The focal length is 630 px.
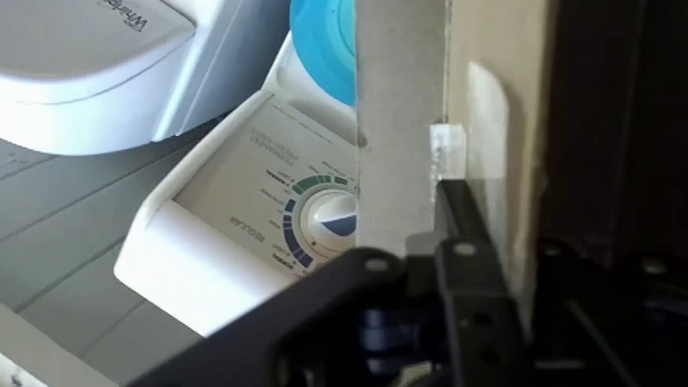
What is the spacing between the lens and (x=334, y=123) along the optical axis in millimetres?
587

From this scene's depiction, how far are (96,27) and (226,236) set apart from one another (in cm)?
23.8

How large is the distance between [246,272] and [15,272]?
0.409m

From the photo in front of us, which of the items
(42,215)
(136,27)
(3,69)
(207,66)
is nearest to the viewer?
(3,69)

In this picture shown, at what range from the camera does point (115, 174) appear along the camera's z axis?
3.131 ft

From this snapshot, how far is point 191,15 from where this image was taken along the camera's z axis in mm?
607

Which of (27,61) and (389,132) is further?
(27,61)

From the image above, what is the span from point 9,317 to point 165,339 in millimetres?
195

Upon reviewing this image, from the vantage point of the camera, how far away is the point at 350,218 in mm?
508

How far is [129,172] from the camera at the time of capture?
3.189 ft

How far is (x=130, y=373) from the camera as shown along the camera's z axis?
71.1 centimetres

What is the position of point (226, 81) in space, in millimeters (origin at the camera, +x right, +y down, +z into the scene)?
(-131, -126, 701)

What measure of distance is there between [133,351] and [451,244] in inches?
26.81

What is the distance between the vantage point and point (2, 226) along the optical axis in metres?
0.785

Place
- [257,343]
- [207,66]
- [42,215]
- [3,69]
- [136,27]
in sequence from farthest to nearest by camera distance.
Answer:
[42,215] → [207,66] → [136,27] → [3,69] → [257,343]

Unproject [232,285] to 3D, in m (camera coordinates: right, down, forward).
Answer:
(-0.083, 0.068, 0.472)

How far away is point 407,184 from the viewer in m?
0.199

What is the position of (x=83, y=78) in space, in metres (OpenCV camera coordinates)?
(-0.223, -0.099, 0.539)

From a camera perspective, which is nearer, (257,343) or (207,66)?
(257,343)

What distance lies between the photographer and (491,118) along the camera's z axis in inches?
5.32

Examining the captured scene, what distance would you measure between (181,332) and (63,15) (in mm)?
399

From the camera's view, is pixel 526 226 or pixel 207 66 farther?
pixel 207 66

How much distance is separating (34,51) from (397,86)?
0.455 meters
